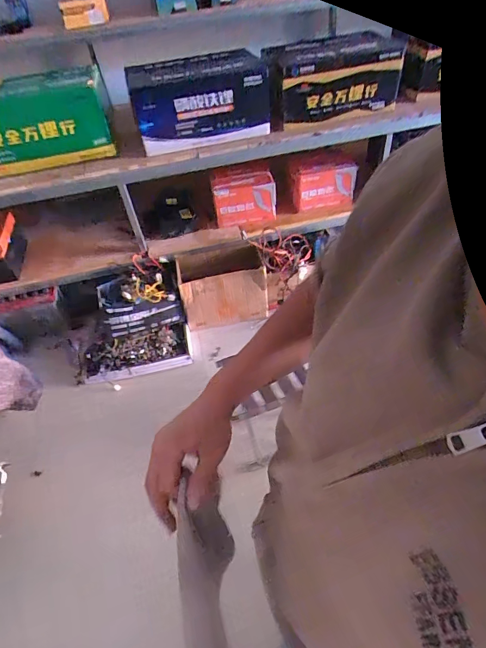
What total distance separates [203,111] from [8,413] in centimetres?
162.4

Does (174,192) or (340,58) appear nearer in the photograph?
(340,58)

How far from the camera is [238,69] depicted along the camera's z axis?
4.447 ft

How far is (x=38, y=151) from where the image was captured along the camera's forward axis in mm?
1517

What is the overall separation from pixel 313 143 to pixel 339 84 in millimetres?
247

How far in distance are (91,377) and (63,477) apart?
46.3 cm

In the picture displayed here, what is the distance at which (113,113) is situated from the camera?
5.551 ft

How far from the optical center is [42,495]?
167.8 centimetres

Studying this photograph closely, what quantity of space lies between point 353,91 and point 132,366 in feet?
4.930

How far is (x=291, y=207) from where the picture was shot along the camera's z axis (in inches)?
72.12

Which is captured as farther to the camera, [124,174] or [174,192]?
[174,192]

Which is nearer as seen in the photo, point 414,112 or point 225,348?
point 414,112

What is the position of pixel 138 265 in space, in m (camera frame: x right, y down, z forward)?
(-0.523, -0.293, 1.900)

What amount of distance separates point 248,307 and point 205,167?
28.73 inches

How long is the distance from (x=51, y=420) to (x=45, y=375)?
237mm

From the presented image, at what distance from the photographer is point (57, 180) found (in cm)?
148.6

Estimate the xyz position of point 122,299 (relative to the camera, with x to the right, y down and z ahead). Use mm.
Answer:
(-583, -117, 1824)

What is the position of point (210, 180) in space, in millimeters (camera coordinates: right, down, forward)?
(-152, -677, 1781)

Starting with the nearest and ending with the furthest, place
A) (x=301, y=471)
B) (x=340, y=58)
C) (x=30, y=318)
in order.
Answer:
(x=301, y=471) < (x=340, y=58) < (x=30, y=318)

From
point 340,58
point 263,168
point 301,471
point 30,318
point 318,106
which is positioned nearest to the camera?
point 301,471

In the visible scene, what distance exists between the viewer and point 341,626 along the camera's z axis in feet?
0.873

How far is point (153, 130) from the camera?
1496mm

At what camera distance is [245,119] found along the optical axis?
57.85 inches
